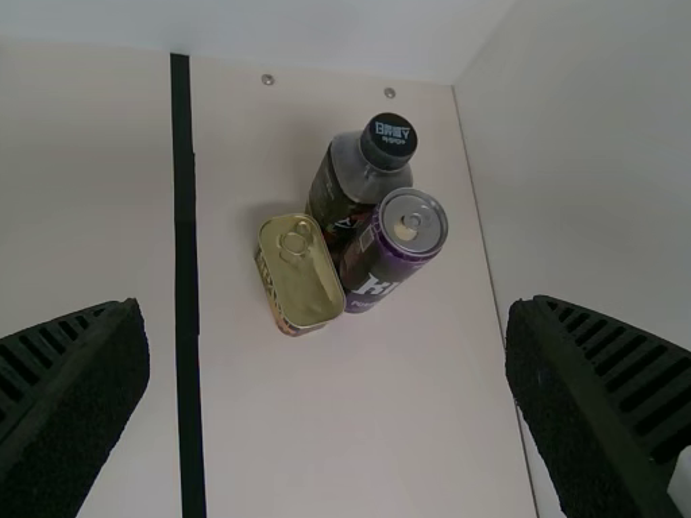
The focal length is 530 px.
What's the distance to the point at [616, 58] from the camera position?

41.4 centimeters

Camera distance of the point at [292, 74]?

58.7 centimeters

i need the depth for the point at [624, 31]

40.5 centimeters

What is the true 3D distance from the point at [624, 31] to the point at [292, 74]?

32.9 centimeters

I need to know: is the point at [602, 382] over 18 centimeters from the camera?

No

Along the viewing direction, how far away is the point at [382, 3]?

52.1 centimeters

